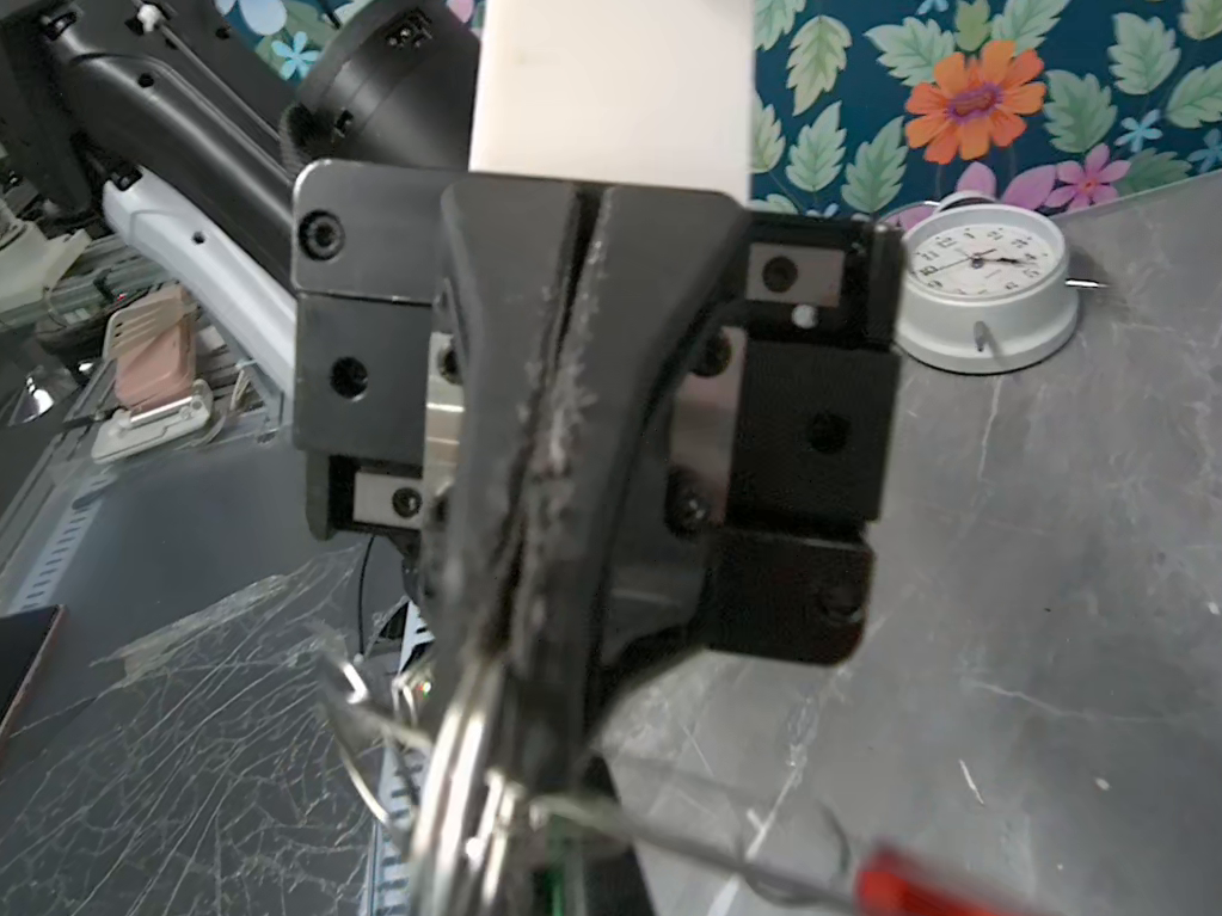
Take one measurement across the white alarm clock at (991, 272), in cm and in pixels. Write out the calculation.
Real span ≈ 11.9 cm
Edges: (982, 372), (998, 203)
Apparent span = √((998 - 982)² + (372 - 203)²) = 170 px
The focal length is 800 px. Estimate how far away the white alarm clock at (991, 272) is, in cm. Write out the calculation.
Depth = focal length × real span / apparent span = 800 × 11.9 / 170 = 56.0 cm
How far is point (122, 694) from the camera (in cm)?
56.0
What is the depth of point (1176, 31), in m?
0.606
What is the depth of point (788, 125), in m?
0.653
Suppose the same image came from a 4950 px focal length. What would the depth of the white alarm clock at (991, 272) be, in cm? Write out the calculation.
Depth = focal length × real span / apparent span = 4950 × 11.9 / 170 = 346.5 cm
